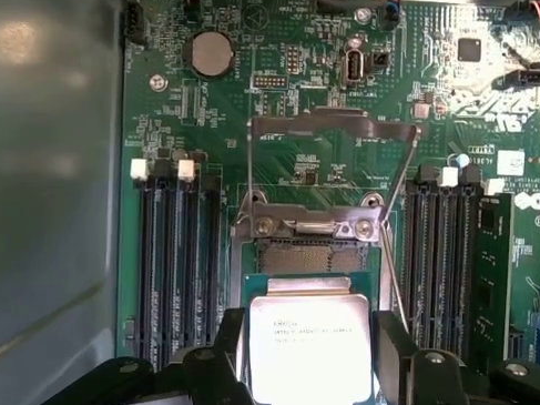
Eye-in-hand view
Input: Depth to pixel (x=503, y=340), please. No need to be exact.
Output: 18 centimeters
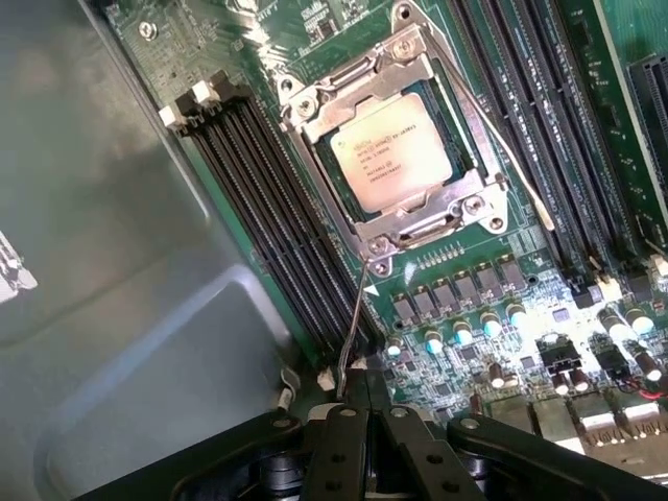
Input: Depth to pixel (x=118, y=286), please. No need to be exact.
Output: 14 centimeters
